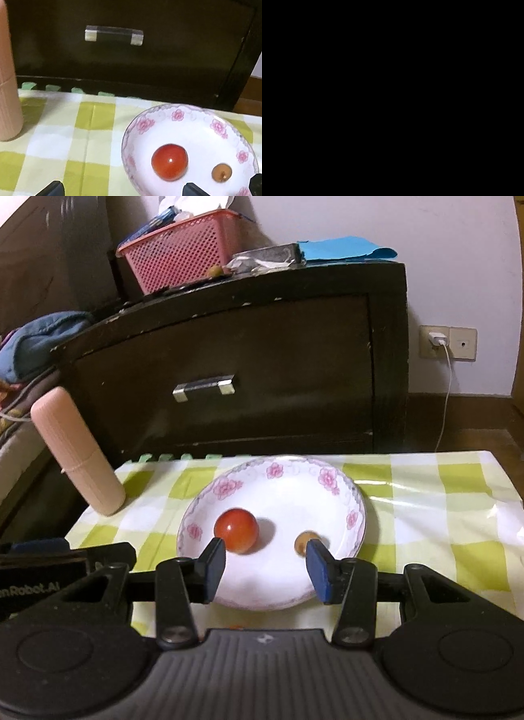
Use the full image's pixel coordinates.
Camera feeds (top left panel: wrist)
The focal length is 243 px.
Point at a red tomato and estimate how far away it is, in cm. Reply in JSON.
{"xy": [169, 161], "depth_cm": 26.9}
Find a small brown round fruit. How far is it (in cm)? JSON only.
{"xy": [221, 172], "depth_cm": 28.6}
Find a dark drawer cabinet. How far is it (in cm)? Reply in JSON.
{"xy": [113, 36], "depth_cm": 35.5}
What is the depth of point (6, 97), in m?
0.262
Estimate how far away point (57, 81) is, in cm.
42.9
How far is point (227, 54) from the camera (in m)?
0.396
